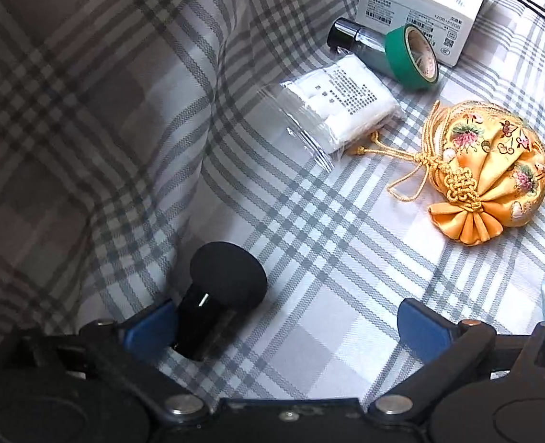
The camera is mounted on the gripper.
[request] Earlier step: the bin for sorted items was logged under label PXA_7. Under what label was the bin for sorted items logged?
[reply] PXA_7
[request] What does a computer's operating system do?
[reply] It manages the hardware and lets other programs run on it.
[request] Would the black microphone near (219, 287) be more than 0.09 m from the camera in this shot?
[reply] Yes
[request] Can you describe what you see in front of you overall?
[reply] A checked grey and white cloth is spread out, with raised folds on the left side. On it are a small black object with a rounded head, a shiny embroidered pouch, a clear-wrapped white packet, a roll of green tape, a dark cylindrical item and part of a white box. The two blue-tipped fingers of a black gripper reach in from the bottom.
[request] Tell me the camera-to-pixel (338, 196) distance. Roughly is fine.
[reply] 0.20 m
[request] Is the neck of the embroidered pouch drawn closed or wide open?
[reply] Drawn closed
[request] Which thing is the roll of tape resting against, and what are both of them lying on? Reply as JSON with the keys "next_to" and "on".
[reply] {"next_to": "dark cylindrical item", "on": "checked cloth"}
